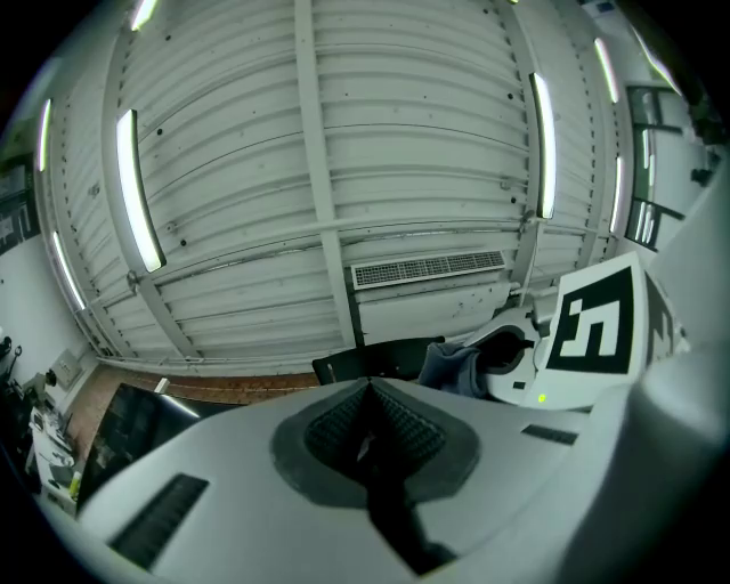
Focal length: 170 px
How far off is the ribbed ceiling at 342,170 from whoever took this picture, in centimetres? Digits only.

101

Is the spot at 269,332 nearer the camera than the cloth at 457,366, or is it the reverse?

cloth at 457,366

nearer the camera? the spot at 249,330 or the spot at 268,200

spot at 268,200

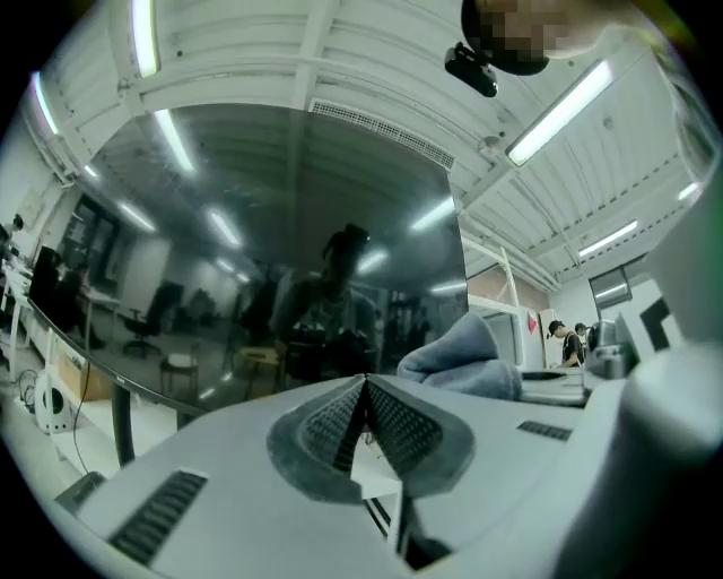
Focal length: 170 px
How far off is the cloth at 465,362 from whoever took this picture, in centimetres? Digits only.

11

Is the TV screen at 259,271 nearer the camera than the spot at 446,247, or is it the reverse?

TV screen at 259,271

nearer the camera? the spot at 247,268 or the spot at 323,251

spot at 247,268

